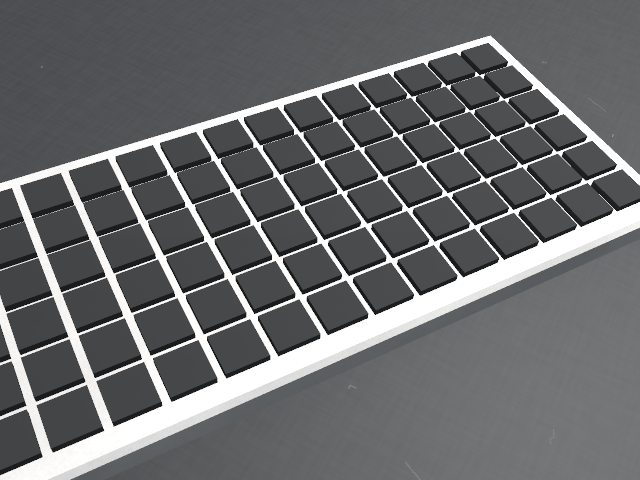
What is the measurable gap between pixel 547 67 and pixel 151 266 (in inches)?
9.14

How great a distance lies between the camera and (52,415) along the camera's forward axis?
23.6 cm

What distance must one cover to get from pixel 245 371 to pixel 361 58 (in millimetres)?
195

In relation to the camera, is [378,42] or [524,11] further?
[524,11]

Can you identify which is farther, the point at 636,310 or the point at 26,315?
the point at 636,310

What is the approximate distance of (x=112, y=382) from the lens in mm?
244

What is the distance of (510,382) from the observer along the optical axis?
0.890ft

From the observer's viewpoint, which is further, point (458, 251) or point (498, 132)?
point (498, 132)

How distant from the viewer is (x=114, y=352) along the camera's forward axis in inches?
9.87

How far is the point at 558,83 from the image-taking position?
38.1 cm

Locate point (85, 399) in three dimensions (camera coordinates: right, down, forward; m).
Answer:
(-0.074, 0.050, 0.240)

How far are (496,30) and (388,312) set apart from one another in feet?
0.675

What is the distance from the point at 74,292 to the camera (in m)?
0.265

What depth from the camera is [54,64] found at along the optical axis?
36.9cm

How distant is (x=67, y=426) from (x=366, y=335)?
101mm

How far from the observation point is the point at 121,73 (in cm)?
36.7

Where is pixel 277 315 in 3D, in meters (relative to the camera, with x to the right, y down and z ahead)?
(-0.015, 0.026, 0.264)
